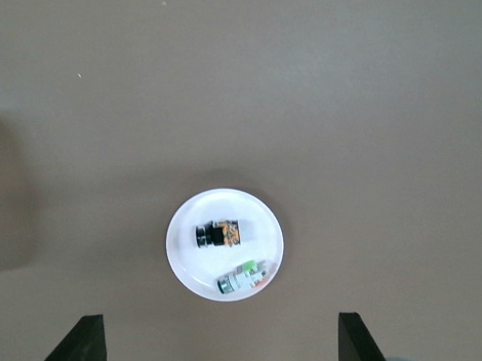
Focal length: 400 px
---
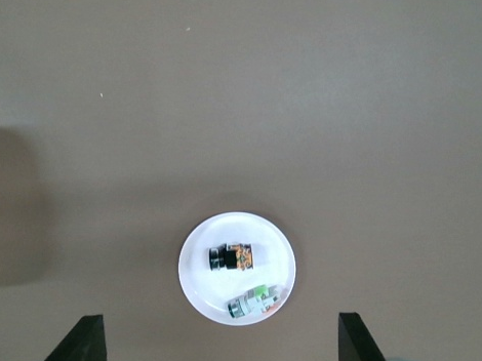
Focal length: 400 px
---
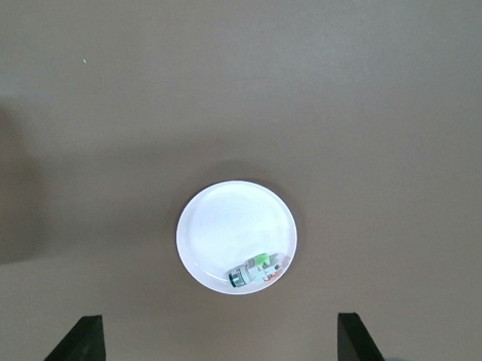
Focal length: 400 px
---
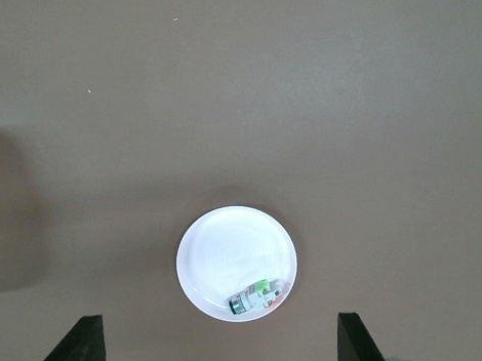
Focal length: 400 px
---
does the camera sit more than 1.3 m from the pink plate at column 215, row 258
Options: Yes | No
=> No
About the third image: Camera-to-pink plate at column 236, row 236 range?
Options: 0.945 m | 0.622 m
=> 0.622 m
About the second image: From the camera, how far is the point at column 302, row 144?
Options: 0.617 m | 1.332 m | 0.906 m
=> 0.617 m
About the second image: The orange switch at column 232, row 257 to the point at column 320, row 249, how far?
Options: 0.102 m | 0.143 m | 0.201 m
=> 0.143 m
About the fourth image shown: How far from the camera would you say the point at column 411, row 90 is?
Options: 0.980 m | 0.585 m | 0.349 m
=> 0.585 m
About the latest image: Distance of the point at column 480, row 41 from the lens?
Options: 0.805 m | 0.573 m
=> 0.573 m
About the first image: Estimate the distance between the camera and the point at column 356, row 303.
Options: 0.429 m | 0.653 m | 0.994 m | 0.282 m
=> 0.653 m
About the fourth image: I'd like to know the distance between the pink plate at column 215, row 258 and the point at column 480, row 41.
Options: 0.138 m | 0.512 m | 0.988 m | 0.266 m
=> 0.512 m
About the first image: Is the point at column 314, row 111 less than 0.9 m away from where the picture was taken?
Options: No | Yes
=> Yes
